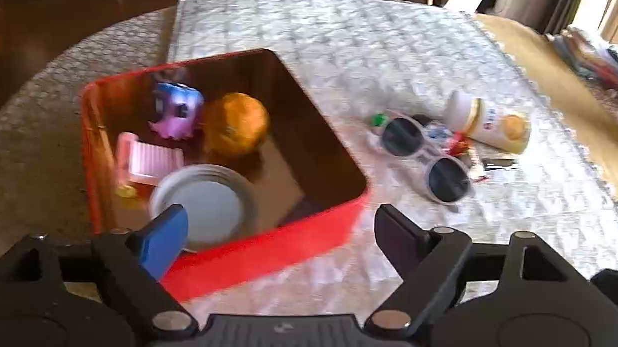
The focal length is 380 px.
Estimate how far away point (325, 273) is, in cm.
26.0
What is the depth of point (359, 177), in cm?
25.7
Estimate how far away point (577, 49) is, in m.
0.568
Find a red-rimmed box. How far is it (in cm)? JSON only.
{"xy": [303, 166], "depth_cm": 32.7}
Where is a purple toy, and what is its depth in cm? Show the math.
Location: (178, 102)
Edges: (171, 139), (181, 84)
Span in pixels = √((181 − 171)² + (139 − 84)²) = 56 px
Actual span ≈ 4.6 cm
Depth = focal length × actual span / span in pixels = 380 × 4.6 / 56 = 31.2 cm
